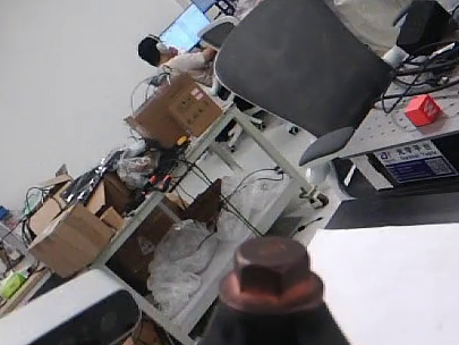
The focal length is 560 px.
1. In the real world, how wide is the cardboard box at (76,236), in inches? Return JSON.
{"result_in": 12.2}
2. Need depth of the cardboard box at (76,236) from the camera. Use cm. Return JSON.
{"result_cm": 239.5}
